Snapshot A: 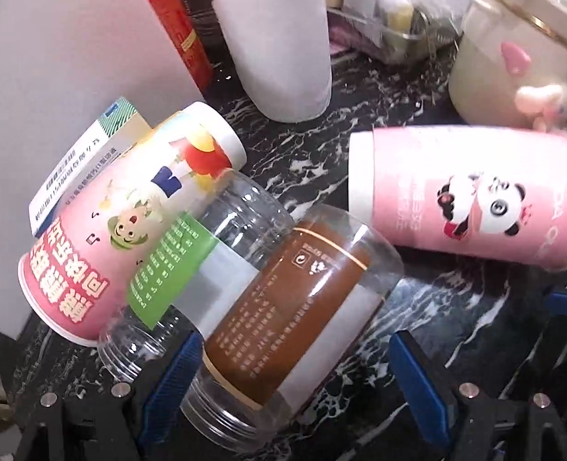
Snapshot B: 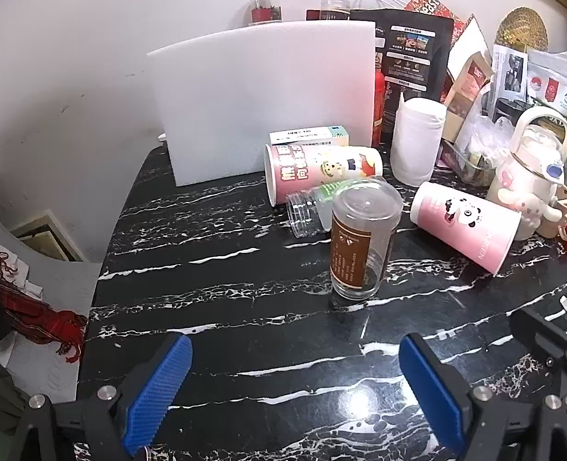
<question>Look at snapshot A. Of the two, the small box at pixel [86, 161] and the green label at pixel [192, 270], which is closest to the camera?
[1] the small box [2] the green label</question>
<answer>[2] the green label</answer>
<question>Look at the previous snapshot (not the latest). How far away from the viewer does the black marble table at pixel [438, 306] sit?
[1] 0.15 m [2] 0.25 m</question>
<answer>[1] 0.15 m</answer>
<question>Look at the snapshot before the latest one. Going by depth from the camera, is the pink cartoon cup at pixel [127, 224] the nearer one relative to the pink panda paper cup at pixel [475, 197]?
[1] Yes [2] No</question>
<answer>[2] No</answer>
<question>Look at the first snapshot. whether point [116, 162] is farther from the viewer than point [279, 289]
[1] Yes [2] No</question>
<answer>[1] Yes</answer>
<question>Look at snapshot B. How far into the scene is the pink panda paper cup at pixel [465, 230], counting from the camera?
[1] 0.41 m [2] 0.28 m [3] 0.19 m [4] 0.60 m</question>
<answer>[2] 0.28 m</answer>
